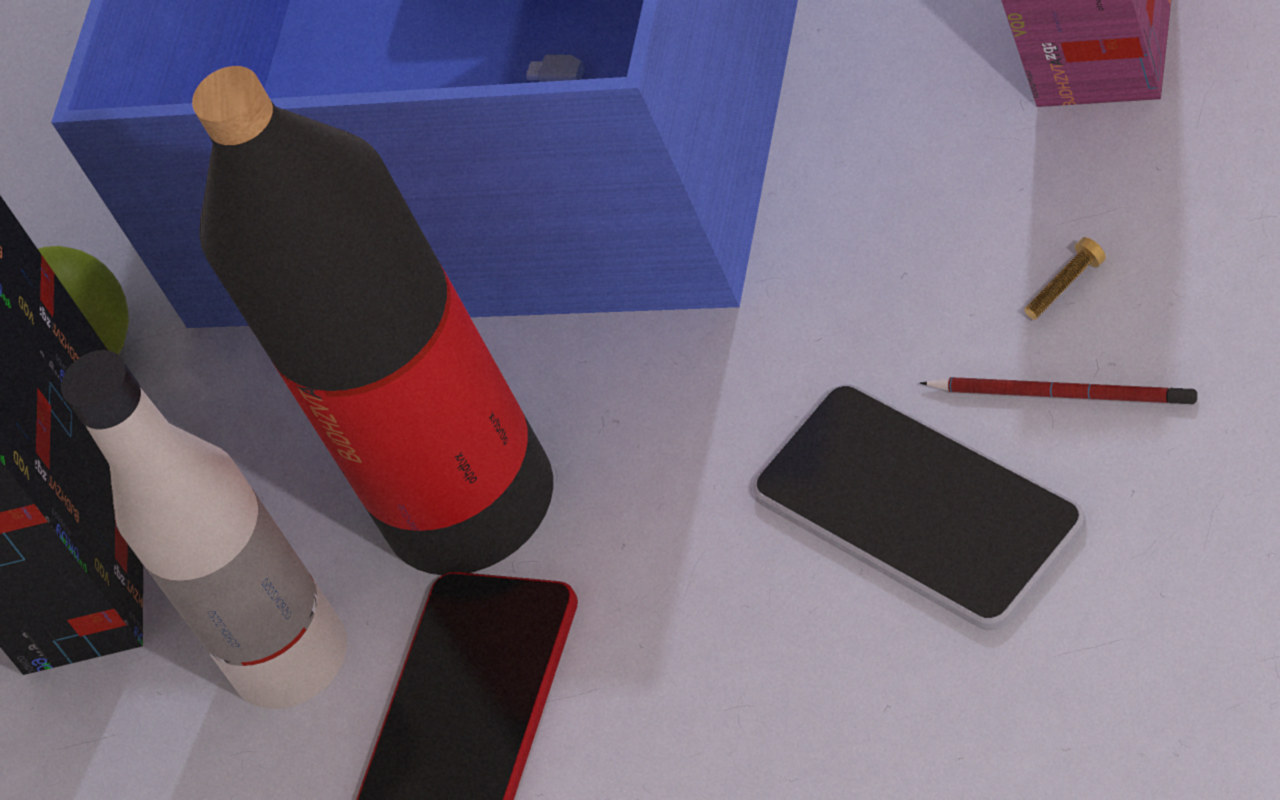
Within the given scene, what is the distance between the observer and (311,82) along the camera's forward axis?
6.552 ft

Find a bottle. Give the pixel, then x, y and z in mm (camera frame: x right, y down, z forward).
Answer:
[367, 331], at (-119, -30, 1634)

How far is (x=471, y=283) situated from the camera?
72.71 inches

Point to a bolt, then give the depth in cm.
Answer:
(1067, 275), 176.3 cm

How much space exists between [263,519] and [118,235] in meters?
0.34

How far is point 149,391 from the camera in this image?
6.258ft

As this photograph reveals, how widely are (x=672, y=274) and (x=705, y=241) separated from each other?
0.04 meters

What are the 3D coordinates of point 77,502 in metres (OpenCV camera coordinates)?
(-0.267, 0.049, 1.770)

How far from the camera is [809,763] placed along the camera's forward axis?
1.66 metres

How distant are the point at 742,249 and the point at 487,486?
0.19 metres

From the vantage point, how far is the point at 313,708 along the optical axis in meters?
1.76

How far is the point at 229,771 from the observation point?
1754 mm

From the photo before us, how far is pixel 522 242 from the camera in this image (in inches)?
71.27

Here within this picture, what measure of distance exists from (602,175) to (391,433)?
0.548ft

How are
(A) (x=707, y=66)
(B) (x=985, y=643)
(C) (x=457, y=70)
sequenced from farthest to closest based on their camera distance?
(C) (x=457, y=70), (A) (x=707, y=66), (B) (x=985, y=643)

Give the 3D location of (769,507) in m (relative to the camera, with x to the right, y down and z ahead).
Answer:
(0.061, 0.050, 1.746)

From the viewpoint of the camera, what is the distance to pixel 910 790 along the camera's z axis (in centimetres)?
163.8

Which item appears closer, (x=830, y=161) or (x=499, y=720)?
(x=499, y=720)

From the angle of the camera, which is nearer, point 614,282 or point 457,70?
point 614,282
